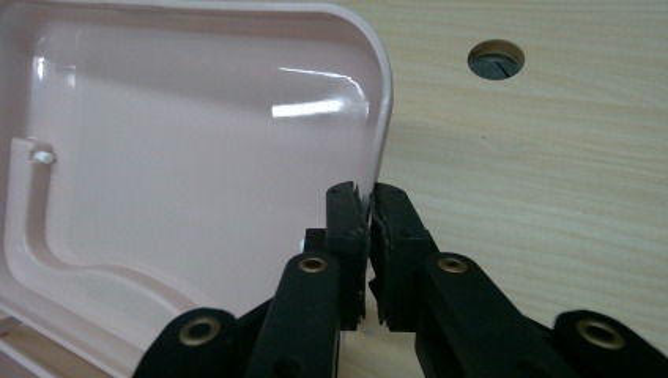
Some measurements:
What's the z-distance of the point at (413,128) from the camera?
Somewhere near 30.8 cm.

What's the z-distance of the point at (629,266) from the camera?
Somewhere near 22.8 cm.

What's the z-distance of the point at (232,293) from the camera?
Somewhere near 19.0 cm.

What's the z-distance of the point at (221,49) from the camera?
Somewhere near 17.8 cm.

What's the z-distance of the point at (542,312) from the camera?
Somewhere near 22.9 cm.

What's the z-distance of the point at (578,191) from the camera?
Somewhere near 25.4 cm.

